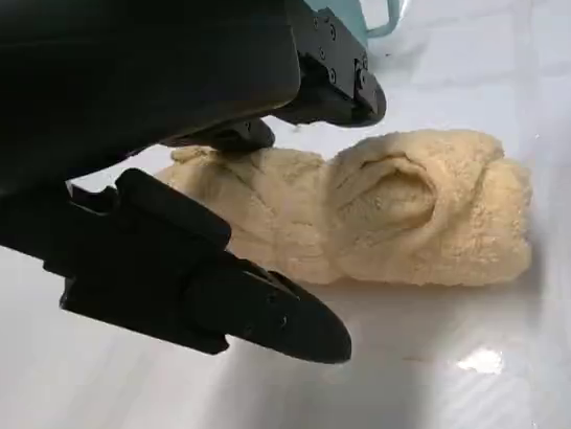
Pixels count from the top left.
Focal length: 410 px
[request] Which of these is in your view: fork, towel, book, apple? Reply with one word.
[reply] Towel
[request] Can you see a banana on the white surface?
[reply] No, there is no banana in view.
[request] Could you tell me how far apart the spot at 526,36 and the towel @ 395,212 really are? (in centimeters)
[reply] 22.5 cm
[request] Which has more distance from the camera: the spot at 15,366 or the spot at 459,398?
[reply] The spot at 15,366
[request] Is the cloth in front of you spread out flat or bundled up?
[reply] It is bundled up.
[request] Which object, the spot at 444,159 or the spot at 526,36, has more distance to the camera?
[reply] The spot at 526,36
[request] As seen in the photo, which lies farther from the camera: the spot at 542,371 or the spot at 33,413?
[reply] The spot at 33,413
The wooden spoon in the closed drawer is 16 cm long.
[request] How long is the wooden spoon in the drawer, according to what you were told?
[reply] 16 cm
